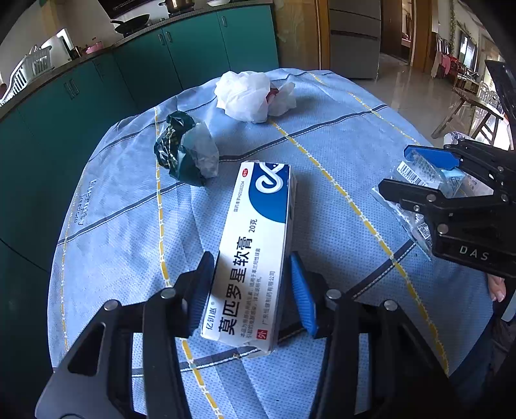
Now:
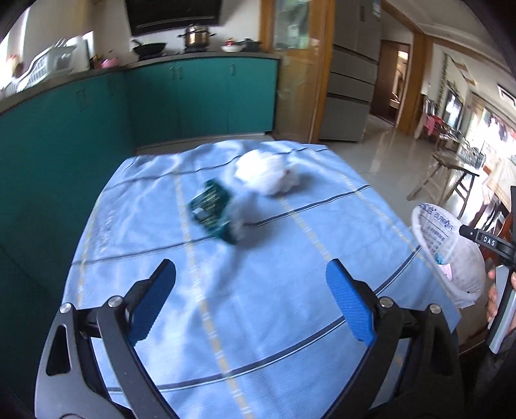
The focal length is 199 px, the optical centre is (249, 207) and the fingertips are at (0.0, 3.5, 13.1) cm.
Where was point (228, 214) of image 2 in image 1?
[186, 145]
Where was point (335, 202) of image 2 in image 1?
[346, 122]
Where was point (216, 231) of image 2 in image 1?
[180, 171]
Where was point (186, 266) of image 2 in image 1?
[155, 221]
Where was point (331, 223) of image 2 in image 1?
[342, 145]
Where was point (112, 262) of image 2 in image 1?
[88, 232]
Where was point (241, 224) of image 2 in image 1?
[216, 158]
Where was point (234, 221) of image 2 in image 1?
[201, 154]
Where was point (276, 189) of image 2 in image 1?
[264, 112]
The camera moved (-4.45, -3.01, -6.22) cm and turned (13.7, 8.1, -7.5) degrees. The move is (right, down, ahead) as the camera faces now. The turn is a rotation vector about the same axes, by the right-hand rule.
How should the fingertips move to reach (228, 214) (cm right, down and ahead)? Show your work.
Same point in image 1: (186, 145)
Lens distortion: small
Corrected for the turn = (186, 145) rotated by (-13.7, -8.1, 7.5) degrees = (163, 183)
Parallax in x = 163 − 228 = -65 px
Pixels from centre = 163 − 249 = -86 px
Depth = (focal length × move right − pixels from centre × move ahead) ÷ parallax = (199 × (-4.45) − (-86) × (-6.22)) ÷ (-65) = (-885.55 − 534.92) ÷ (-65) = -1420.47 ÷ (-65) = 21.9 cm
Right of the camera = (x − centre x) × depth ÷ focal length = (228 − 249) × 21.9 ÷ 199 = -2.3 cm
Down from the camera = (y − centre y) × depth ÷ focal length = (214 − 207) × 21.9 ÷ 199 = 0.8 cm
From the fingertips = (right, down, depth) − fingertips = (-2.3, 0.8, 21.9) − (0.0, 3.5, 13.1) = (-2.3, -2.7, 8.8) cm
Is that point where the fingertips would close? no
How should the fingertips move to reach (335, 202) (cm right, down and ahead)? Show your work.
Same point in image 1: (346, 122)
Lens distortion: too large to triangulate
Estimated depth ≈ 31.2 cm
Right of the camera ≈ 14.4 cm
Down from the camera ≈ -0.8 cm
From the fingertips = (right, down, depth) − fingertips = (14.4, -0.8, 31.2) − (0.0, 3.5, 13.1) = (14.4, -4.3, 18.1) cm
Is that point where the fingertips would close? no
